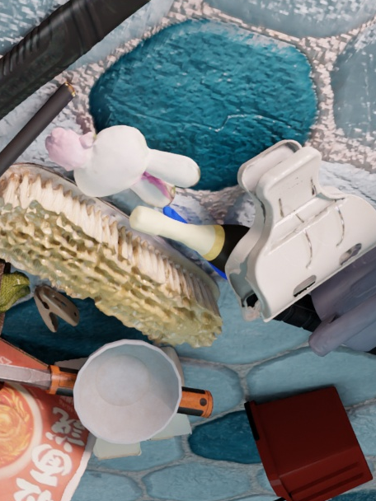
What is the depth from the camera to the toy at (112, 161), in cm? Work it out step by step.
Opposite edges: (46, 148), (200, 176)
Real size across the view ≈ 12.2 cm
Size in pixels = √((200 − 46)² + (176 − 148)²) = 157 px
Focal length ≈ 760 px
Depth = focal length × real size / size in pixels = 760 × 12.2 / 157 = 59.1 cm
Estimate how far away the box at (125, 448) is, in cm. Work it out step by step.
Opposite edges: (93, 453), (189, 417)
Real size across the view ≈ 12.2 cm
Size in pixels = √((189 − 93)² + (453 − 417)²) = 103 px
Depth = focal length × real size / size in pixels = 760 × 12.2 / 103 = 90.0 cm
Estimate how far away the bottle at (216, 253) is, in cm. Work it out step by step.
Opposite edges: (138, 206), (305, 289)
Real size across the view ≈ 16.1 cm
Size in pixels = √((305 − 138)² + (289 − 206)²) = 186 px
Depth = focal length × real size / size in pixels = 760 × 16.1 / 186 = 65.8 cm
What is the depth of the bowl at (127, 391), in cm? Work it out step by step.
Opposite edges: (73, 391), (181, 391)
Real size across the view ≈ 10.8 cm
Size in pixels = 181 − 73 = 108 px
Depth = focal length × real size / size in pixels = 760 × 10.8 / 108 = 76.0 cm
